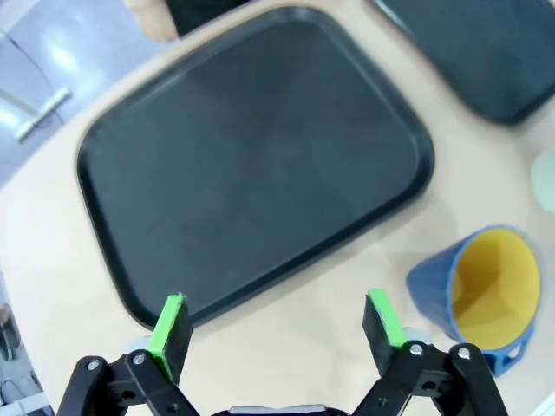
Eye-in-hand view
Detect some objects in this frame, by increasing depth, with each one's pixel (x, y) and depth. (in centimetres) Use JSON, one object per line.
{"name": "blue mug", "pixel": [483, 290], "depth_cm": 21.5}
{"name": "black tray", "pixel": [498, 56], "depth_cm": 28.6}
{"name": "black tray", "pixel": [271, 145], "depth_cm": 29.9}

